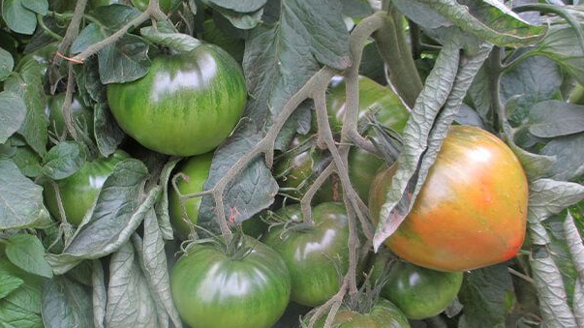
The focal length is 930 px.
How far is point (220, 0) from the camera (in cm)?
53.5
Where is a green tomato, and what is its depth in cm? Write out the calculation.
Position in the image: (182, 102)
Endpoints: (117, 121), (245, 82)
Size in the image = sqrt((245 - 117)^2 + (121 - 82)^2) = 134 px
Real size: about 7.7 cm
Distance from the camera = focal length * real size / size in the image = 930 * 7.7 / 134 = 53.4 cm
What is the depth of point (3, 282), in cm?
52.2
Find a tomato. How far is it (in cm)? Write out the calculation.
Position in the image: (462, 205)
Endpoints: (408, 259), (512, 153)
Size in the image = sqrt((512 - 408)^2 + (259 - 153)^2) = 148 px
Real size: about 7.8 cm
Distance from the camera = focal length * real size / size in the image = 930 * 7.8 / 148 = 49.0 cm
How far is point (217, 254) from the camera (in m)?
0.531
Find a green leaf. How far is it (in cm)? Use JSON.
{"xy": [138, 324], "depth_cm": 52.7}
